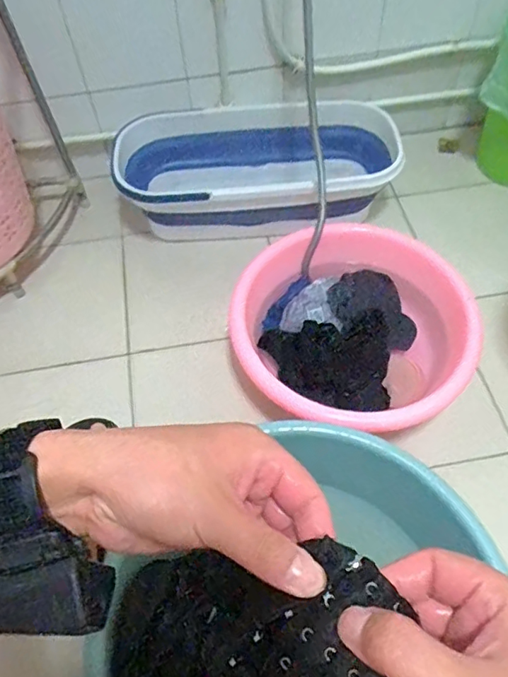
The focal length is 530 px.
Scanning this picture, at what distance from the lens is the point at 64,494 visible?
0.249 metres

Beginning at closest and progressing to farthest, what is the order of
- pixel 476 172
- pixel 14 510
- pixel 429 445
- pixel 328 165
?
pixel 14 510
pixel 429 445
pixel 328 165
pixel 476 172

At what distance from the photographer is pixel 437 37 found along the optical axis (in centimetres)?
108.1

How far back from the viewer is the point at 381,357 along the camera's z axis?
2.780 ft

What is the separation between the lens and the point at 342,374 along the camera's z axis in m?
0.839

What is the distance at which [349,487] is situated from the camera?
2.164ft

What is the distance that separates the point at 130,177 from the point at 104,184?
89mm

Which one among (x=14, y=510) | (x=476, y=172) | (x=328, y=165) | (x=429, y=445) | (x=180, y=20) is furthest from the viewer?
(x=476, y=172)

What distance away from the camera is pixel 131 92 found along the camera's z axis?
102.4 cm

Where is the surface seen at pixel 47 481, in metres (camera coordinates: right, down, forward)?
(-0.096, 0.067, 0.246)

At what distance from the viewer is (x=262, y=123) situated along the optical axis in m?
1.068

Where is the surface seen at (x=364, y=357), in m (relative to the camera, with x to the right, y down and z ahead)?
(0.178, 0.030, 0.851)

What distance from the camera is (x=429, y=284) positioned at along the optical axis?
2.807ft

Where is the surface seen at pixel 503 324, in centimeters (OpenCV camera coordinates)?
(45.9, -2.5, 97.1)

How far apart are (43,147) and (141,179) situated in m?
0.213

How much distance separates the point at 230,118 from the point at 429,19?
0.441 m

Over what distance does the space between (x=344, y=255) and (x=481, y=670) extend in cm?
75.4

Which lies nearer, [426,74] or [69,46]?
[69,46]

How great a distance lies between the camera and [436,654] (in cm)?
19.6

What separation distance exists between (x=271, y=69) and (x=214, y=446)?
1026 millimetres

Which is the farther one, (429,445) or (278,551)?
(429,445)

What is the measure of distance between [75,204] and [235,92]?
1.340ft

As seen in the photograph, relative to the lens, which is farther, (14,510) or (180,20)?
(180,20)
